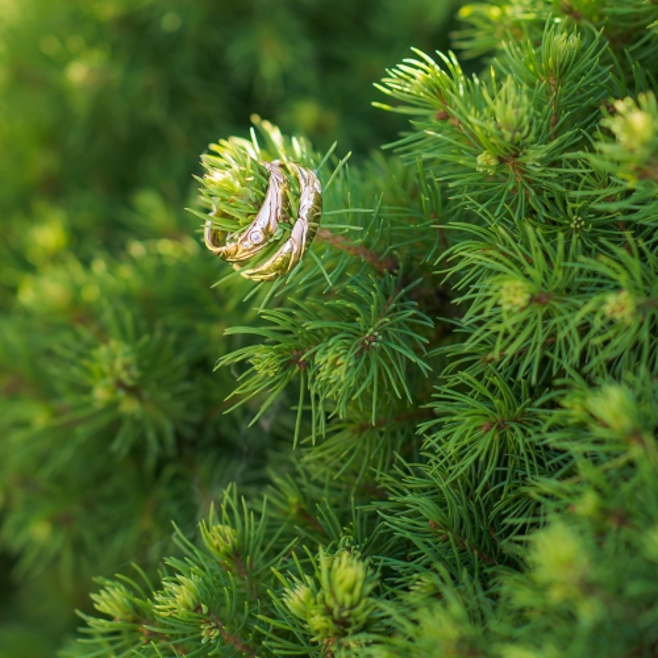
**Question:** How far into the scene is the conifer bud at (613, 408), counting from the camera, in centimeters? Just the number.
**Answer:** 17.1

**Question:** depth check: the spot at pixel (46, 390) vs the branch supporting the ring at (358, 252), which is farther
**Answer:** spot at pixel (46, 390)

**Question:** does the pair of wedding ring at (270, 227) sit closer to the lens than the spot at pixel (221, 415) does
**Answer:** Yes

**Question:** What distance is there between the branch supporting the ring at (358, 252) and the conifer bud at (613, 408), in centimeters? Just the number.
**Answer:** 6.5

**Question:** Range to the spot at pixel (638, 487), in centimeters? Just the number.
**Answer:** 17.4

